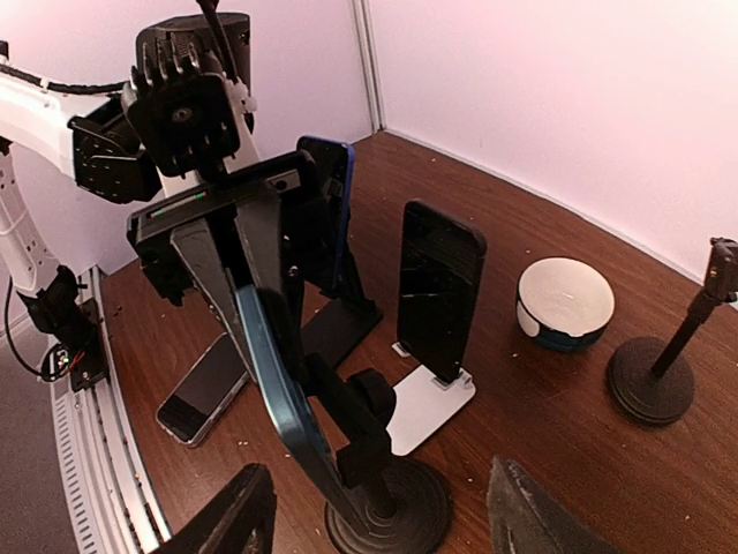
[INFO] remaining stroke from the fingertips to the black phone near column 444, row 251: 18.5 cm
[INFO] required lateral move for the black stand near column 649, row 374: Right
[INFO] hand lateral shift for the bowl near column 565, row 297: 22.5 cm right
[INFO] the black phone near column 444, row 251 offset left or right of the fingertips: 4.5 cm right
